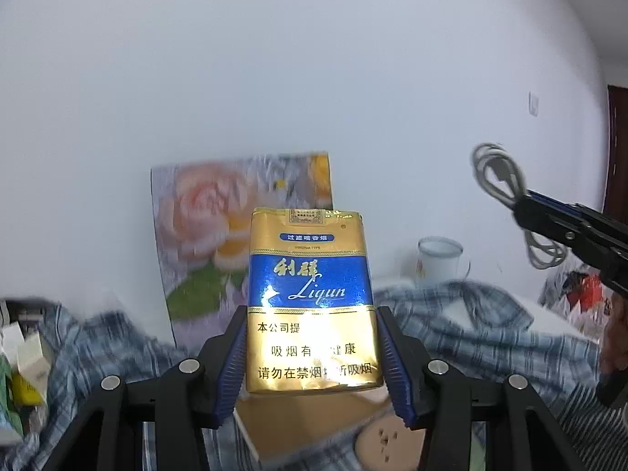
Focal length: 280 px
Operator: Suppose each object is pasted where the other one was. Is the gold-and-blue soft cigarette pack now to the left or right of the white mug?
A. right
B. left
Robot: A. right
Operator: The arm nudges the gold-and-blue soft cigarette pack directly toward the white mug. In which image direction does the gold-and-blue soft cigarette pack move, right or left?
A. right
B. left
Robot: A. right
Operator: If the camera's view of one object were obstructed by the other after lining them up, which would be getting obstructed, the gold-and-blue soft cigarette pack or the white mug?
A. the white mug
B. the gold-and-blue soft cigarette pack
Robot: A. the white mug
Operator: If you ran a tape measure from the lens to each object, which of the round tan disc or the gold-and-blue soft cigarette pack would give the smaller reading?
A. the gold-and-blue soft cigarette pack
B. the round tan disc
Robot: A. the gold-and-blue soft cigarette pack
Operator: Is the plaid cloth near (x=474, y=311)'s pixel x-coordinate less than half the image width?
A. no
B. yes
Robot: A. no
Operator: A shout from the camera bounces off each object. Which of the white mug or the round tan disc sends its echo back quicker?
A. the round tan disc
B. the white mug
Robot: A. the round tan disc
